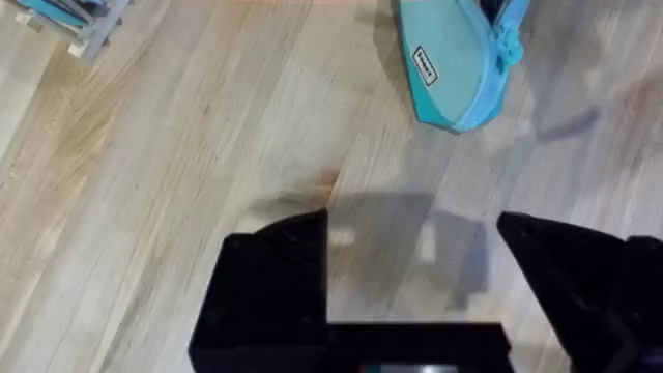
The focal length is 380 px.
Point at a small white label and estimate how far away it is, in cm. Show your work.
Pixel: (427, 70)
Opposite edges: (416, 50), (433, 82)
Size in pixels = sqrt((433 - 416)^2 + (82 - 50)^2) = 36 px
True size: about 3.2 cm
Depth = focal length * true size / size in pixels = 380 * 3.2 / 36 = 33.8 cm
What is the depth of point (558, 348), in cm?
33.7
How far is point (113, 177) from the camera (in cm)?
37.2
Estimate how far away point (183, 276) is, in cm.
35.8
